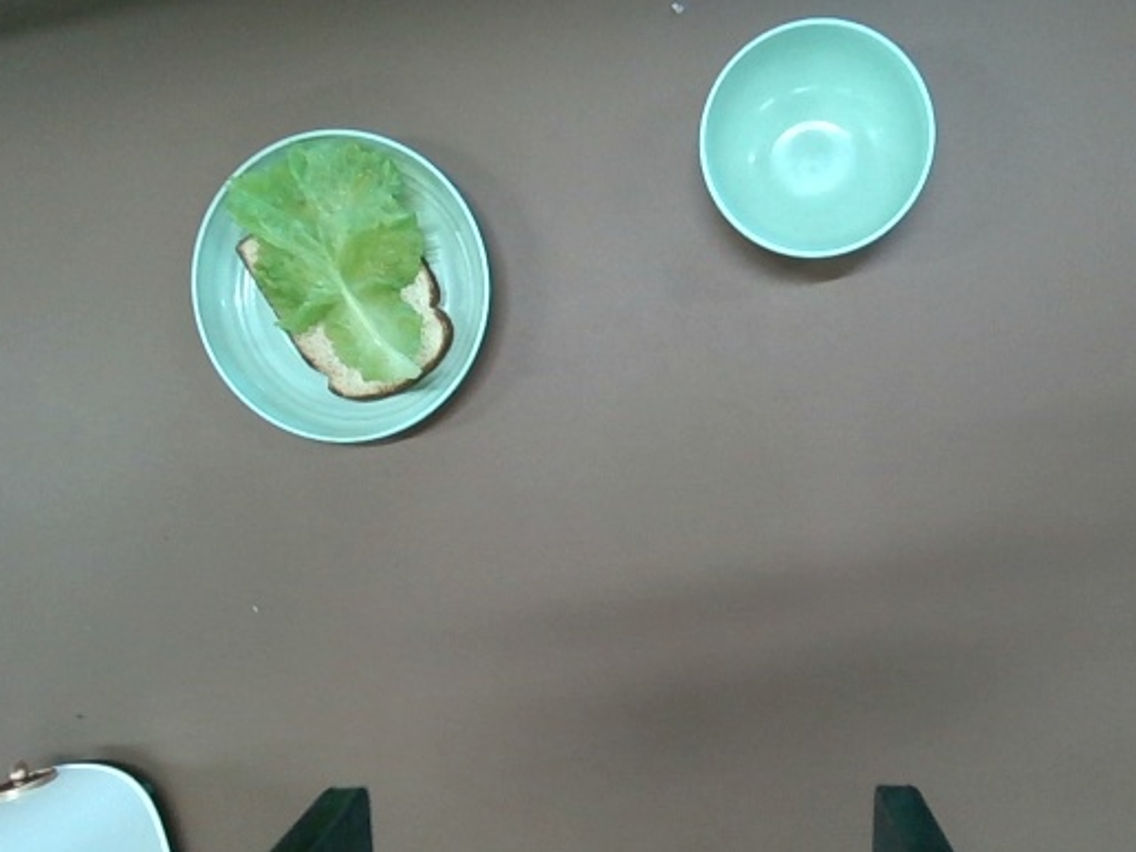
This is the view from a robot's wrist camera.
Test: the pale green bowl at (820, 119) width greater than 90mm? (yes/no)
Yes.
the depth at the pale green bowl at (820, 119) in mm?
526mm.
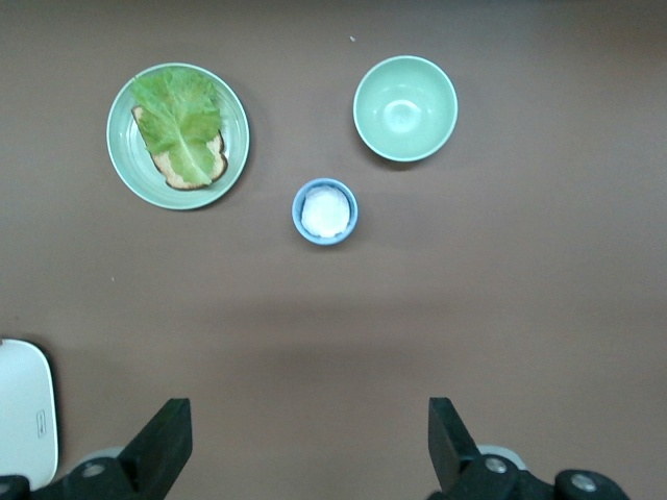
the depth at the pale green bowl at (406, 104) in mm?
562mm.
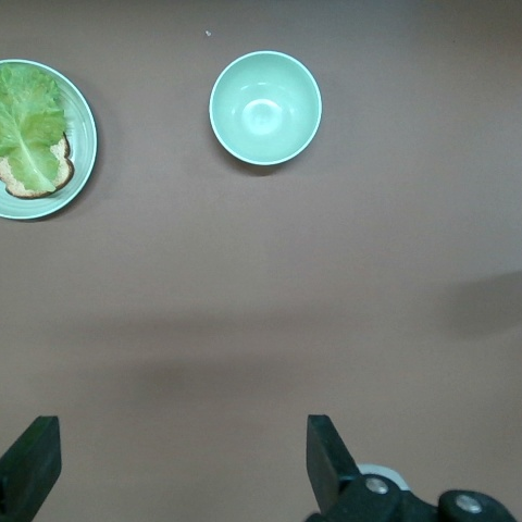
the depth at the pale green bowl at (266, 97) in mm?
541mm.
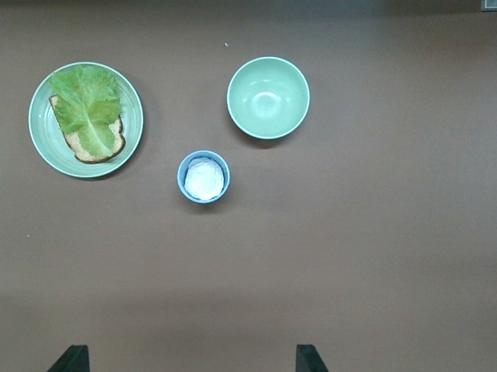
the depth at the pale green bowl at (268, 91) in mm?
611mm.
